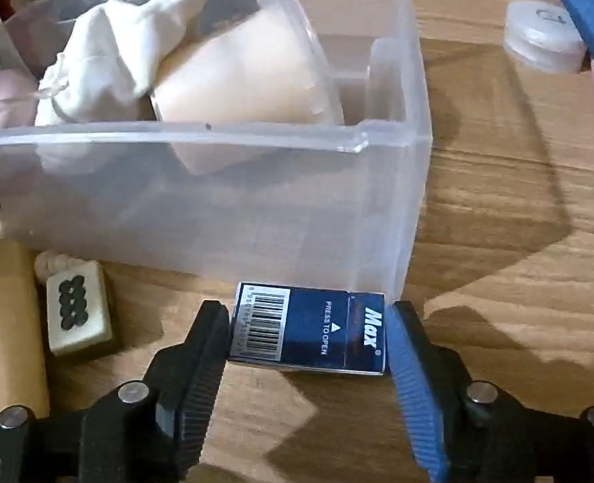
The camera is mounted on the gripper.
(1) What's the depth of the spot at pixel (132, 117) in this frame? (in mm)
Solution: 146 mm
(2) How far away from the viewer does the spot at pixel (308, 60) sit? (in mm)
Solution: 137 mm
(3) Guess how far the spot at pixel (18, 325) is from the lens. (in mm)
Solution: 122 mm
(4) Which is nearer to the camera, would you say: the spot at pixel (445, 117) or the spot at pixel (106, 52)?
Solution: the spot at pixel (106, 52)
(5) what depth is the spot at pixel (127, 375) at
(in mm)
Solution: 135 mm
(6) Estimate the camera's range to the spot at pixel (90, 297). (in mm)
Solution: 137 mm
(7) What's the as-the-crow-flies distance from the spot at pixel (132, 117) to the spot at pixel (445, 117)? (in mm)
Solution: 153 mm
(8) Measure how far the spot at pixel (90, 297) and the spot at pixel (127, 375) are from each other. (in mm)
Solution: 31 mm
